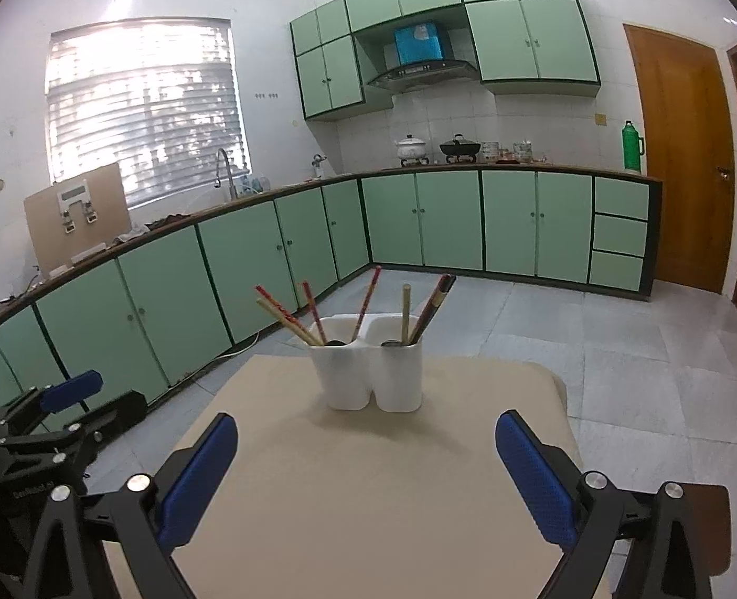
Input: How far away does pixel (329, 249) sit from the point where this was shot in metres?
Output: 2.14
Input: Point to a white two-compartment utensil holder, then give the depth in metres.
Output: (376, 376), 0.40 metres
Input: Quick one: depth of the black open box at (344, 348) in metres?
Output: black open box not found
